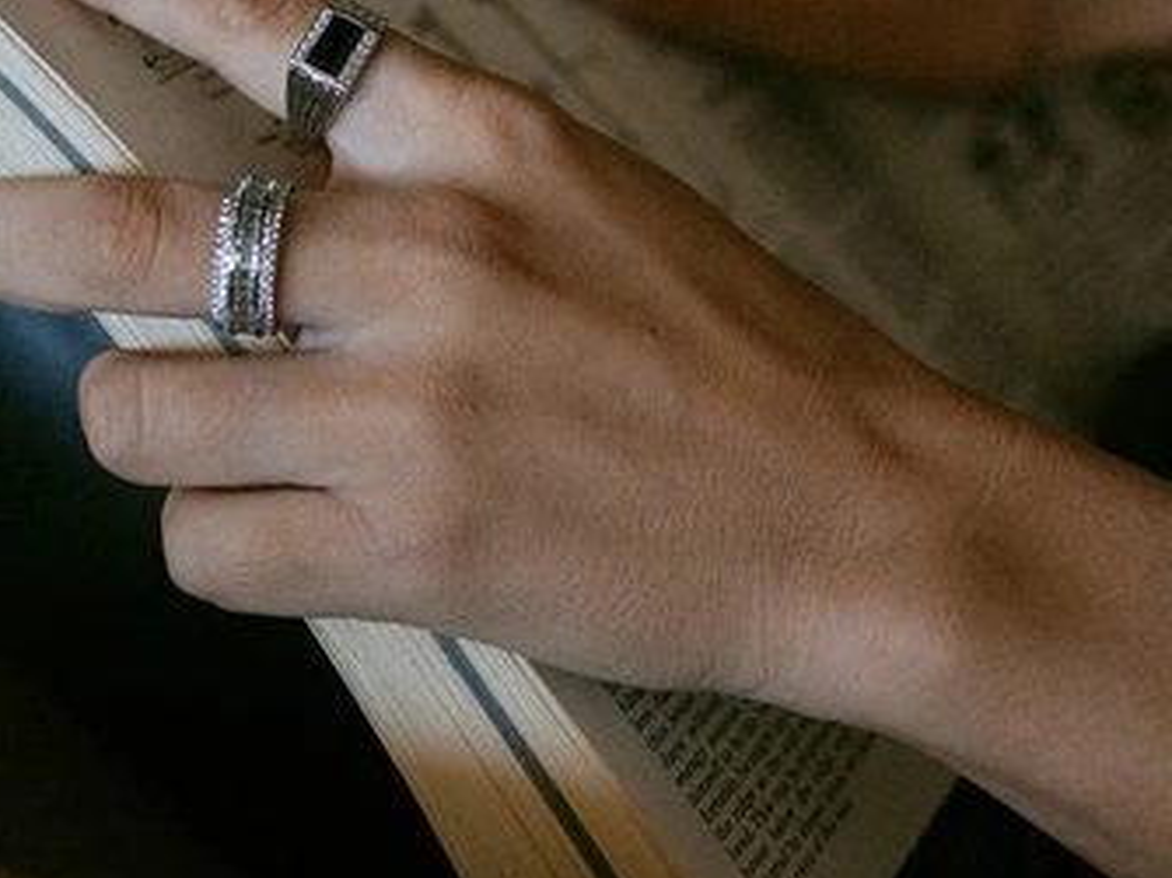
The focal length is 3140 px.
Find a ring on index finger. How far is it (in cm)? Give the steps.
Position in the image: (327, 68)
Opposite edges: (292, 148), (358, 5)
Apparent size = √((358 − 292)² + (148 − 5)²) = 157 px
Physical size ≈ 2.0 cm
Distance from the camera = focal length × physical size ÷ apparent size = 3140 × 2.0 ÷ 157 = 40.0 cm
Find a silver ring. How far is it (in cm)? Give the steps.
Position in the image: (250, 264)
Opposite edges: (243, 348), (253, 176)
Apparent size = √((253 − 243)² + (348 − 176)²) = 172 px
Physical size ≈ 2.1 cm
Distance from the camera = focal length × physical size ÷ apparent size = 3140 × 2.1 ÷ 172 = 38.3 cm
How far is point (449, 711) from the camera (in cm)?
39.6
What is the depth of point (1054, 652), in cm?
39.2
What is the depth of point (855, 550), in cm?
39.0
